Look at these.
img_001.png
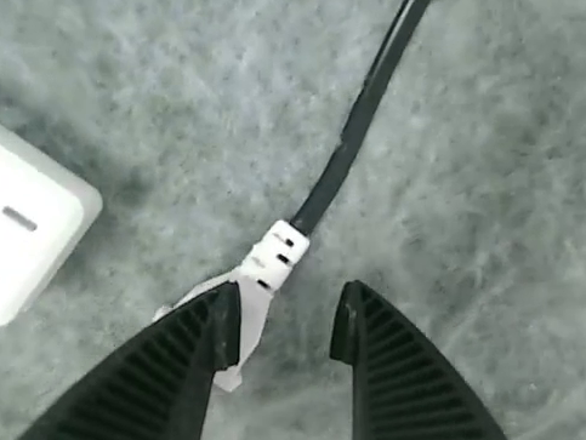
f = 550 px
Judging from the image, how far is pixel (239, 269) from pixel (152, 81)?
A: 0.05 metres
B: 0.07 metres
A: 0.05 metres
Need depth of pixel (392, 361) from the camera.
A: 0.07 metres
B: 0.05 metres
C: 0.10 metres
C: 0.10 metres
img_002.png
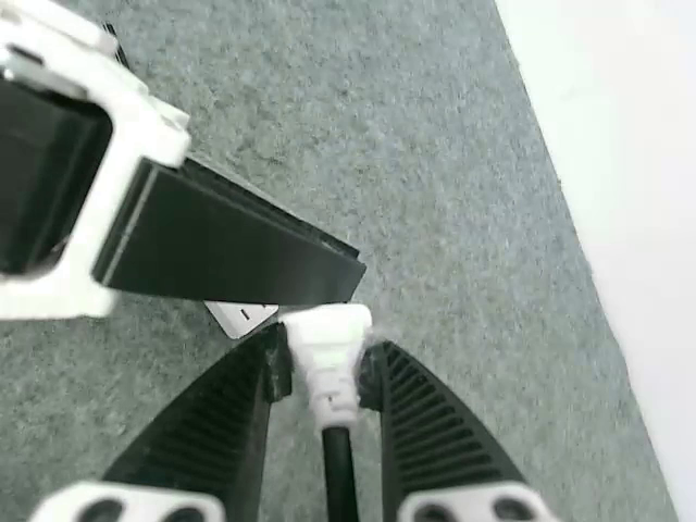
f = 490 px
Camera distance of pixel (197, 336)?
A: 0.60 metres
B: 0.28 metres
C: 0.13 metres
B: 0.28 metres
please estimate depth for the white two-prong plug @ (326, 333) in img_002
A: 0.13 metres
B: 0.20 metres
A: 0.13 metres
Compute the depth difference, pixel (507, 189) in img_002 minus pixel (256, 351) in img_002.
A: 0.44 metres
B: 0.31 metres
B: 0.31 metres
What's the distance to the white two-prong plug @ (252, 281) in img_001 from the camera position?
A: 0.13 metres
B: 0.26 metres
A: 0.13 metres
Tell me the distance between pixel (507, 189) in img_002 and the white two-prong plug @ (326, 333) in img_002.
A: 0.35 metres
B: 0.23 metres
A: 0.35 metres
